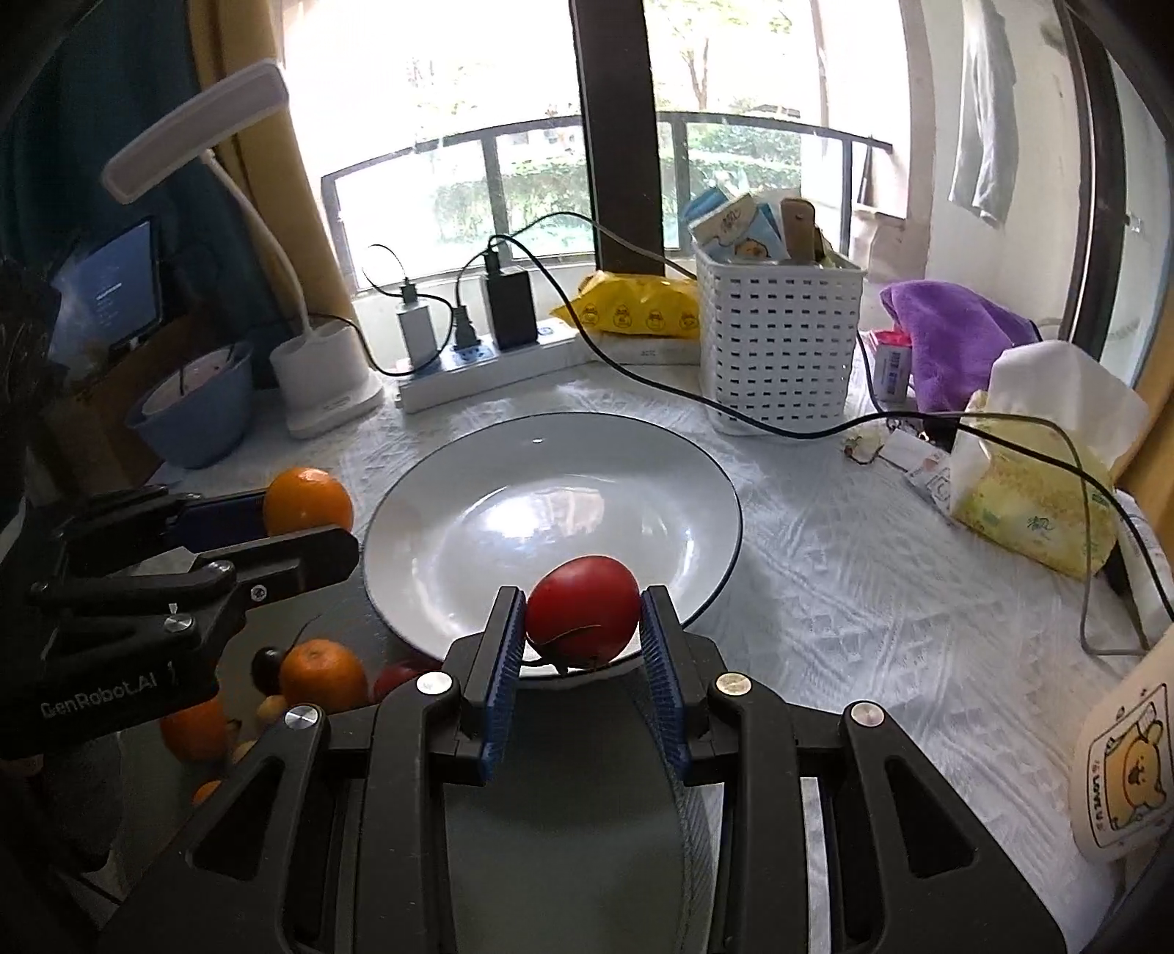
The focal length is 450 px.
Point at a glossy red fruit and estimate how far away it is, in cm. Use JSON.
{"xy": [582, 620], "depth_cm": 11.1}
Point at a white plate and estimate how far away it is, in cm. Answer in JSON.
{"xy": [455, 506], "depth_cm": 24.9}
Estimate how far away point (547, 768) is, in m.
0.14
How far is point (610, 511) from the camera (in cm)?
23.8
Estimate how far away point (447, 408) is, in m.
0.37
